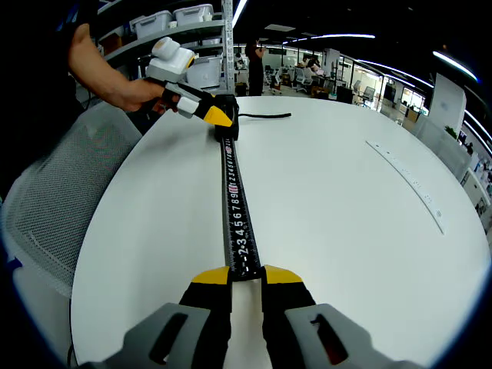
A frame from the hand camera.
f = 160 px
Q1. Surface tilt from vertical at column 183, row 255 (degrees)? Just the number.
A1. 90

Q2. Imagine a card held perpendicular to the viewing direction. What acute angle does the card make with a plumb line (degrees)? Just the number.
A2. 43

